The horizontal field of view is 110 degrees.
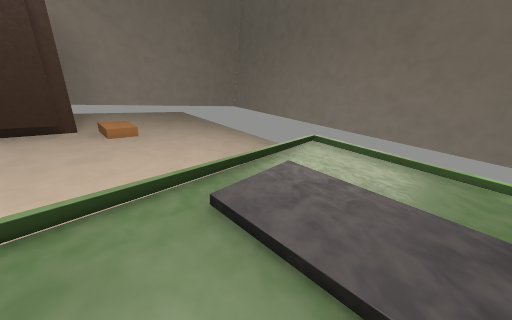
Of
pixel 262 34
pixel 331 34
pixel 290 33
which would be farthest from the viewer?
pixel 262 34

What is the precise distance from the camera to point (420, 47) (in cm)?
497.0

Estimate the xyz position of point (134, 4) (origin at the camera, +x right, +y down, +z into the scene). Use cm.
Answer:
(-373.0, -477.3, 553.1)

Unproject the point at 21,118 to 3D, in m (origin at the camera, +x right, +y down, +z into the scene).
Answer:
(-3.207, -0.568, 2.464)

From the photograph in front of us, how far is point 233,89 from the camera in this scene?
9551 mm

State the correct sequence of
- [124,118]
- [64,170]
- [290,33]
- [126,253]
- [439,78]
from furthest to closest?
[290,33], [439,78], [124,118], [64,170], [126,253]

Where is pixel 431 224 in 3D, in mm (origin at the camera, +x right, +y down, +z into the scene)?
(328, 120, 337)

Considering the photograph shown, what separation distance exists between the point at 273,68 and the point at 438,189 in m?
8.470

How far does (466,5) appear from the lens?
4337 mm

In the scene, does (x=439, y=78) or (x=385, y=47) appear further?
(x=385, y=47)

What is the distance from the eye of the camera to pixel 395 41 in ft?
17.273

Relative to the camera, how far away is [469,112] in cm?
466.1

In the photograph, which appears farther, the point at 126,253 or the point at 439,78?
the point at 439,78

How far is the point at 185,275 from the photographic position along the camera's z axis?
0.722 feet

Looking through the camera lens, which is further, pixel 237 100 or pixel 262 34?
pixel 237 100

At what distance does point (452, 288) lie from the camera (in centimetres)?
21.9

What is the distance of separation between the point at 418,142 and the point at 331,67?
3.698 meters

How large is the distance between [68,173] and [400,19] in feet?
26.247

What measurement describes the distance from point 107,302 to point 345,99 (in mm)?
7428

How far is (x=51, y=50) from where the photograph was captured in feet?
8.474

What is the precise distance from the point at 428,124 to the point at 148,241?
7.208 metres

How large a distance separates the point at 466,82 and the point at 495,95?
0.638m

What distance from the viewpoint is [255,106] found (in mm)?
9026
